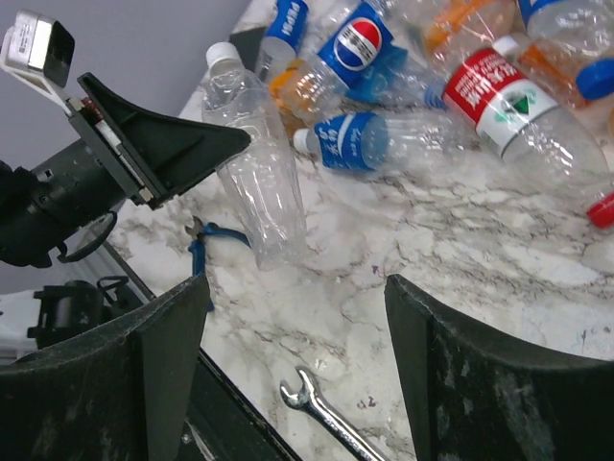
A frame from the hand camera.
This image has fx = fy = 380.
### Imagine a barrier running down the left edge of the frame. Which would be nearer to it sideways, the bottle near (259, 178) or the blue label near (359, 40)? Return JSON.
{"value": "the bottle"}

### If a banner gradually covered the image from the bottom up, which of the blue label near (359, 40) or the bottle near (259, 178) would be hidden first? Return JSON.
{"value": "the bottle"}

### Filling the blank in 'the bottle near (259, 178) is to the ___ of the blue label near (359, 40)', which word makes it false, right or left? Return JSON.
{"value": "right"}

